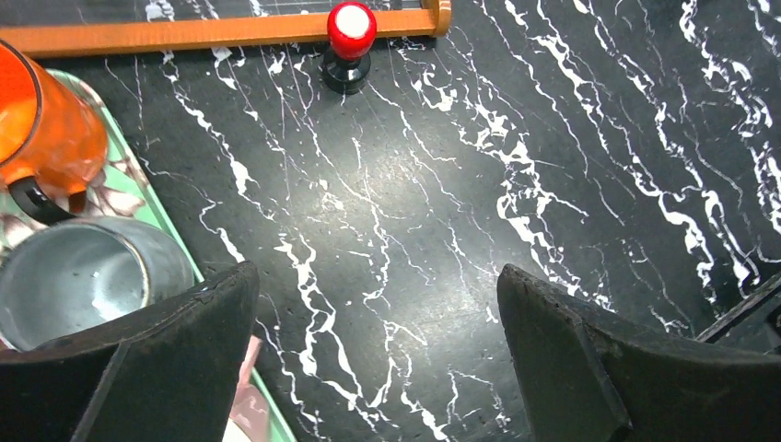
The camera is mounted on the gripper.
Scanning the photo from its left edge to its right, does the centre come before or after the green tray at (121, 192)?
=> after
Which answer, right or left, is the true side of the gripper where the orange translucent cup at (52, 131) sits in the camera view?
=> left
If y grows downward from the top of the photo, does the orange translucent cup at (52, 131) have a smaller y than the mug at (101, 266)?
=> yes
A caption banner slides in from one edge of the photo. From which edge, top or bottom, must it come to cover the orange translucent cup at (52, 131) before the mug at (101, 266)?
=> top
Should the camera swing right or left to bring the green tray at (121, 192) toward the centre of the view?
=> left
